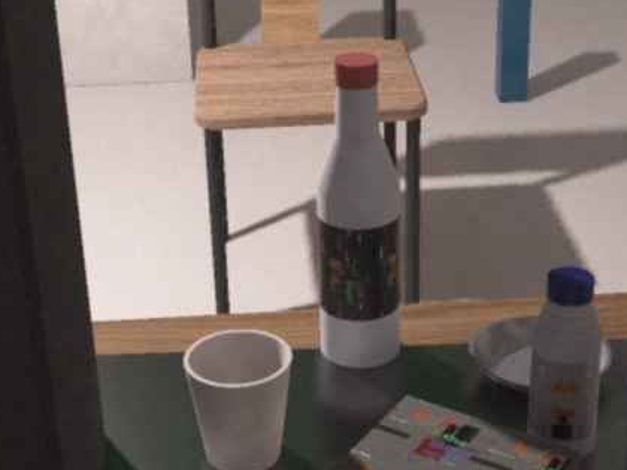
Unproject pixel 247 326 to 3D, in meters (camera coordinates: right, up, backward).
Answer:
(-0.053, -0.072, -1.063)

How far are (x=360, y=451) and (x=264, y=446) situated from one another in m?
0.064

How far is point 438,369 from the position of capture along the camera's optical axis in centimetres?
99.5

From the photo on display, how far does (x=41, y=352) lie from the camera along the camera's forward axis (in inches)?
23.42

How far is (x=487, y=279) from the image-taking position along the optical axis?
284.2 centimetres

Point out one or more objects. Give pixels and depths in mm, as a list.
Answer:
- bottle (359, 226): 946 mm
- cup (241, 409): 854 mm

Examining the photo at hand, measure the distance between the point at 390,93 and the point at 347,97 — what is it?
1651 millimetres

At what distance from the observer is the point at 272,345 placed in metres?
0.897

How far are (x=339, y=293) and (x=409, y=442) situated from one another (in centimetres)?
14.5

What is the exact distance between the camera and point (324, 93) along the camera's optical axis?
2.567m

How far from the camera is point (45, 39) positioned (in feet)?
2.320

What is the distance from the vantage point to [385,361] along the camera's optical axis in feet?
3.293

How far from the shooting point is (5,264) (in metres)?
0.570

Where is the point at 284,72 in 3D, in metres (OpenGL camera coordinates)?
(-0.058, 0.325, -2.678)
